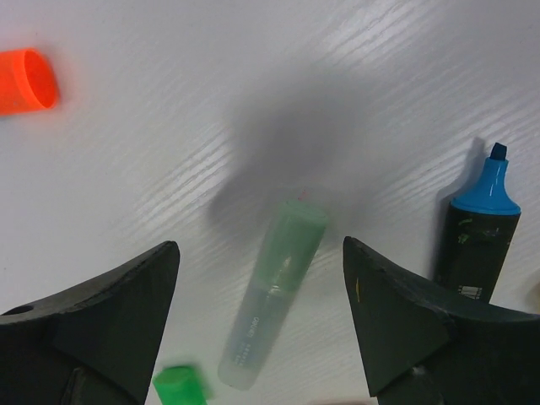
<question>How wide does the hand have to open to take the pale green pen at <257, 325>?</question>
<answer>Roughly 2.5 cm.</answer>
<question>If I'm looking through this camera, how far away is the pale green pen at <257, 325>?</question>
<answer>About 18.4 cm.</answer>
